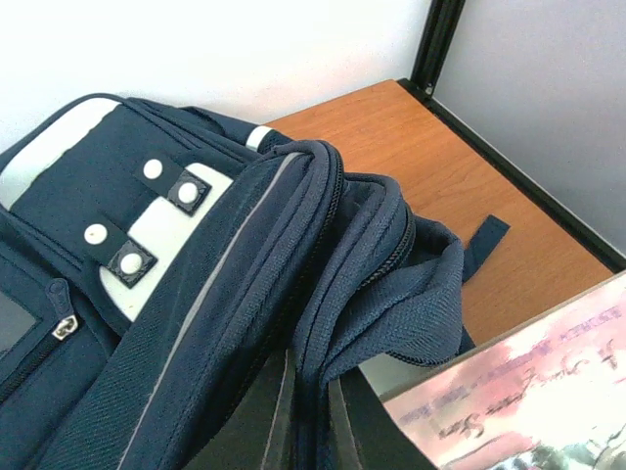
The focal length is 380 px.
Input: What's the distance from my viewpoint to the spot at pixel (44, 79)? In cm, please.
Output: 31.7 cm
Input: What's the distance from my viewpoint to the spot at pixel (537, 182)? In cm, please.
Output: 50.7 cm
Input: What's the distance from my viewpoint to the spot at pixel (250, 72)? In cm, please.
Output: 42.1 cm
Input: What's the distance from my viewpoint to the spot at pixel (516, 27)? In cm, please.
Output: 44.7 cm
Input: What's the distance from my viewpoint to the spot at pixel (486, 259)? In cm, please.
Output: 37.7 cm
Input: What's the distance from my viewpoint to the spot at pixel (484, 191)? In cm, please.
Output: 43.0 cm
